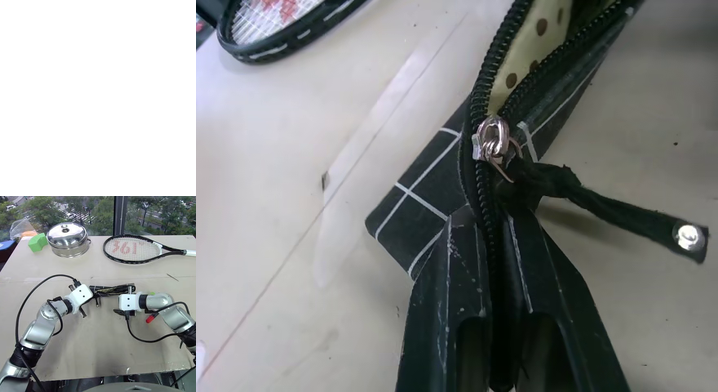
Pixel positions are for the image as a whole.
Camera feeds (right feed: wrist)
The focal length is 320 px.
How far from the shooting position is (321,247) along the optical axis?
0.591ft

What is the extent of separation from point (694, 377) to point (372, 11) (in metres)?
0.313

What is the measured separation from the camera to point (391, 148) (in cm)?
19.4

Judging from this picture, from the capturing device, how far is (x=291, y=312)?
16.7 centimetres

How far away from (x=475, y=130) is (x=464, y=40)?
15.3 cm

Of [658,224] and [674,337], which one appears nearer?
[658,224]

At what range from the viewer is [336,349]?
0.145m

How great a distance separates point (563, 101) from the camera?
0.291ft

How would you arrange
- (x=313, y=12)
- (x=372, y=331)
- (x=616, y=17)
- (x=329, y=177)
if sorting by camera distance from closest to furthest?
(x=616, y=17) < (x=372, y=331) < (x=329, y=177) < (x=313, y=12)

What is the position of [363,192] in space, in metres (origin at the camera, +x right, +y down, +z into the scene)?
(-0.054, -0.002, 0.187)

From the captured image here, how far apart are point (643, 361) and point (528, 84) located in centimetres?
8.7

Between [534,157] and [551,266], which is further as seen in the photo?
[534,157]

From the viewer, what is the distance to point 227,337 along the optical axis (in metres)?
0.178

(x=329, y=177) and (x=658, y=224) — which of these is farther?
(x=329, y=177)

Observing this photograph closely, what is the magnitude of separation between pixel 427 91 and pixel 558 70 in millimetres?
130

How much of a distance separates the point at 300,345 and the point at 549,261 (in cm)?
14.4

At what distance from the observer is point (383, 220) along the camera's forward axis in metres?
0.147

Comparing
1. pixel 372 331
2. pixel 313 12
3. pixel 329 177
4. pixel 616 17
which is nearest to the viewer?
pixel 616 17

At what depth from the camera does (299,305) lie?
167 mm

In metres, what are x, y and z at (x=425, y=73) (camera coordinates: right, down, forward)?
(-0.021, -0.081, 0.211)

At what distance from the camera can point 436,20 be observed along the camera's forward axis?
0.231 meters

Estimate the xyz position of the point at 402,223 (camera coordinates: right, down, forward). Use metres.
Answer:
(-0.023, 0.011, 0.138)
